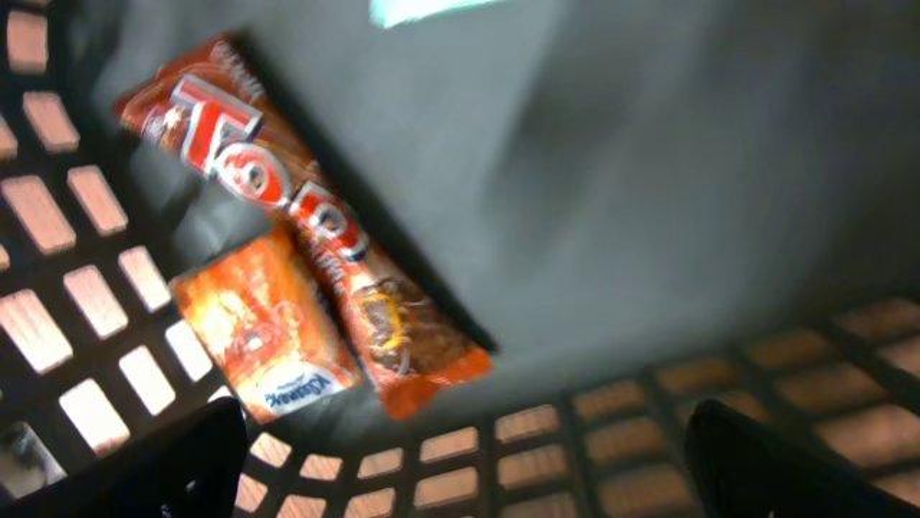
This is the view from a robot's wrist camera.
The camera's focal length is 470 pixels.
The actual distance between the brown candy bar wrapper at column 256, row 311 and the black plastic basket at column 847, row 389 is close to 0.221 m.
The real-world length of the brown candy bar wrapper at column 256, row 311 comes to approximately 0.070 m.
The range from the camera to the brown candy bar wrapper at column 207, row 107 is 0.172 m.
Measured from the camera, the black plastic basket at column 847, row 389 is 0.163 m away.
